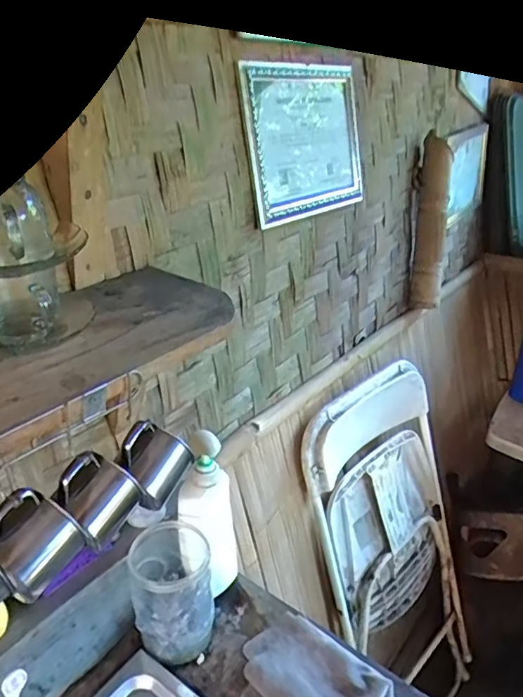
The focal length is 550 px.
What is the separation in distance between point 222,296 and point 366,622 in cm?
91.7

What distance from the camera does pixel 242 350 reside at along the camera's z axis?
95.2 centimetres

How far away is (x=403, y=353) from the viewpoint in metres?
1.470

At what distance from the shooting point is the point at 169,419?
0.832 metres

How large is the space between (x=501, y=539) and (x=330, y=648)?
1.101m

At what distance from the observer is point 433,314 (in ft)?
4.840

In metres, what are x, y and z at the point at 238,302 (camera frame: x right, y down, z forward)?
(-0.038, -0.076, 0.915)

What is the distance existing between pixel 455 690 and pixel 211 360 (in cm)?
134.1

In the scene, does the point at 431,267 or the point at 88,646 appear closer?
the point at 88,646

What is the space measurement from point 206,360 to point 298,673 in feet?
1.464

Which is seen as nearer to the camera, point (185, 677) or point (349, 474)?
point (185, 677)

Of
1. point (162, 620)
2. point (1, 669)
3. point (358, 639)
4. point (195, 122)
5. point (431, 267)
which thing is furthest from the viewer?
point (431, 267)

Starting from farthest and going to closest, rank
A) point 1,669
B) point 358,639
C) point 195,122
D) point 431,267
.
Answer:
1. point 431,267
2. point 358,639
3. point 195,122
4. point 1,669

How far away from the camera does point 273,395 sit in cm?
103.6

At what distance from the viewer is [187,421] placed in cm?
86.6

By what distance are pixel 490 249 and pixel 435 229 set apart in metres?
0.427

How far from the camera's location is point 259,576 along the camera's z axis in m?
1.011

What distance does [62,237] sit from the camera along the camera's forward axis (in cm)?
63.4

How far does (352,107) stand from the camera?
105.7 cm

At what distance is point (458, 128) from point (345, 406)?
0.797 metres

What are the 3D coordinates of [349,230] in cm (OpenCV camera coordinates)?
(18.3, -24.7, 115.5)

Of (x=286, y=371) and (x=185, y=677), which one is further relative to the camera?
(x=286, y=371)

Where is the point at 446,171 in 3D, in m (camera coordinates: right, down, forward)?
(0.462, -0.443, 1.385)
